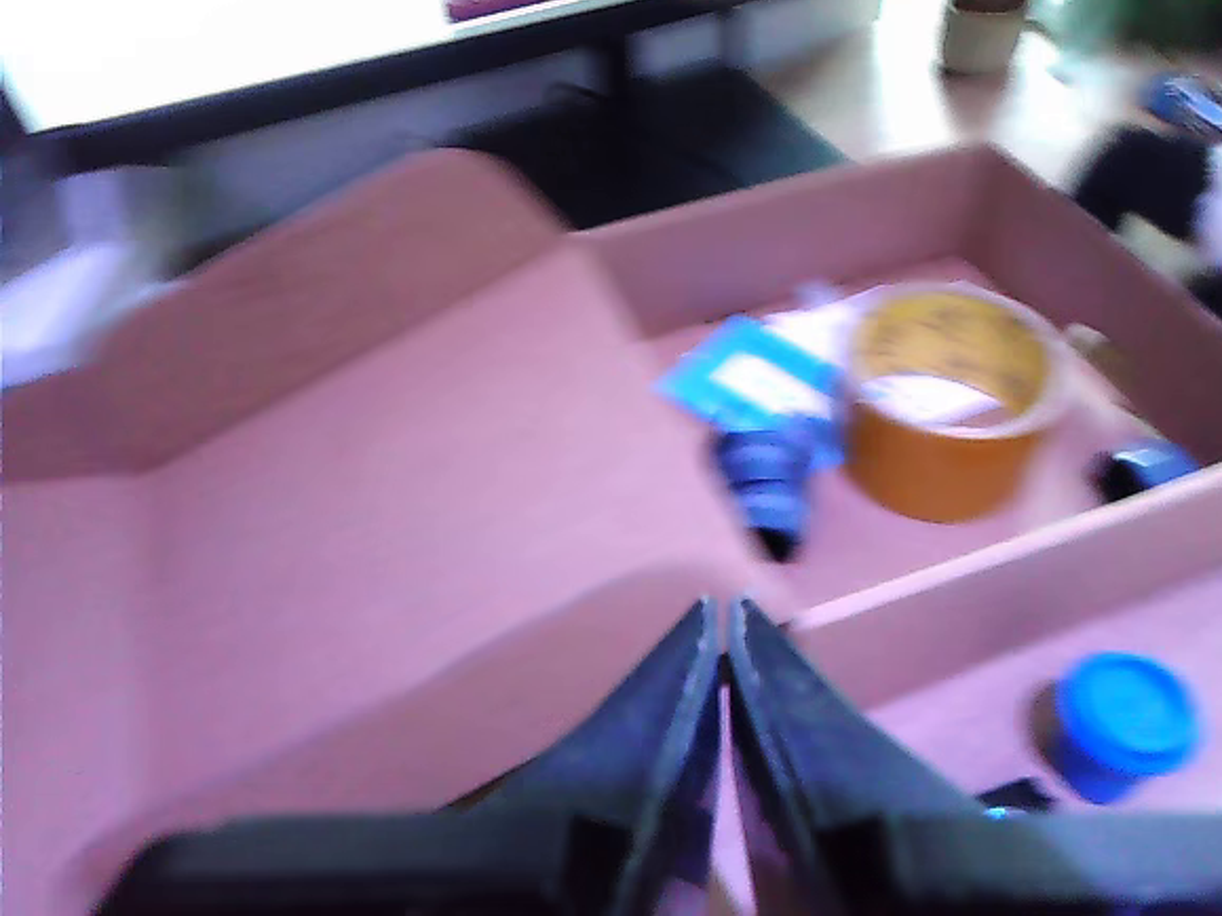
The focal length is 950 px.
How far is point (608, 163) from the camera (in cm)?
54.3
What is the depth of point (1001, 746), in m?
0.313
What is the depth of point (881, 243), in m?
0.458
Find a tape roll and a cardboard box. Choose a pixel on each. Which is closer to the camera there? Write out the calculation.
Tape roll: at (955, 372), depth ~ 41.9 cm
Cardboard box: at (364, 505), depth ~ 34.6 cm
Compare the depths: 34.6 < 41.9
Closer: cardboard box
